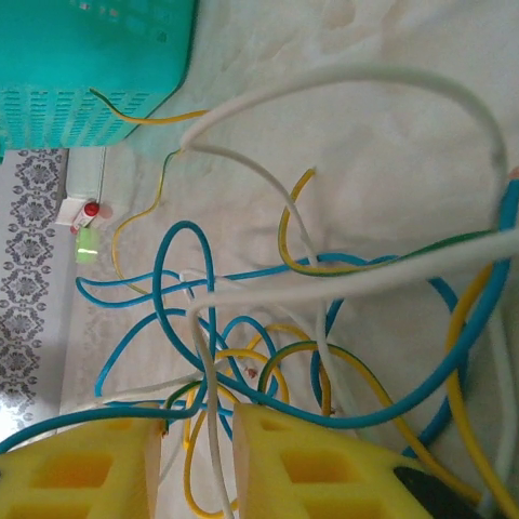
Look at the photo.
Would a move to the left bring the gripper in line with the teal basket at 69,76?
Yes.
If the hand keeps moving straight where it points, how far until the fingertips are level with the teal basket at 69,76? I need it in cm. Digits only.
15.2
